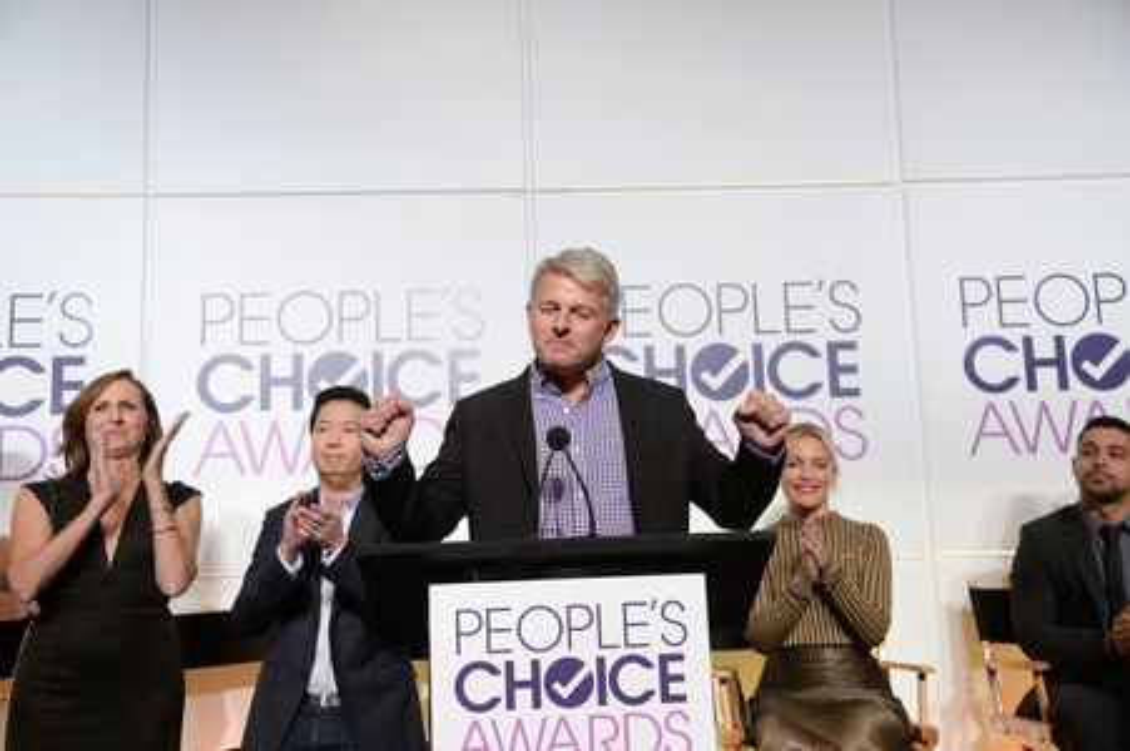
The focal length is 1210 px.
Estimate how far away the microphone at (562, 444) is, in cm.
211.9
